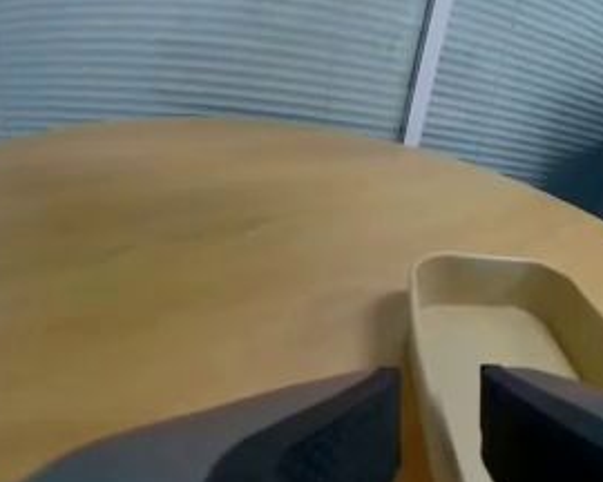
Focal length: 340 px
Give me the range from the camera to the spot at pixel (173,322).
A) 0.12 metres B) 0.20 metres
B
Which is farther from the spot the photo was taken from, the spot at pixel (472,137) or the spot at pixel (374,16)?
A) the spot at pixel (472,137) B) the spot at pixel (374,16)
A
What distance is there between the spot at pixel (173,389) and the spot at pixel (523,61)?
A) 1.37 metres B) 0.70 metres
B
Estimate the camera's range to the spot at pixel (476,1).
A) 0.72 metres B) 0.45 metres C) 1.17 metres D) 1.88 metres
B
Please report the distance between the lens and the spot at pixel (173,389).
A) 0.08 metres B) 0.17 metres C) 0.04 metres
B
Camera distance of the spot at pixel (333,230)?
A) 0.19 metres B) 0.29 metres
B
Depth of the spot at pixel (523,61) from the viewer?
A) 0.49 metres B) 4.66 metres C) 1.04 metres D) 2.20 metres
A
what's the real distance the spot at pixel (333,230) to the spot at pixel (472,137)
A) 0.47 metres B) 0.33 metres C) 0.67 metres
A
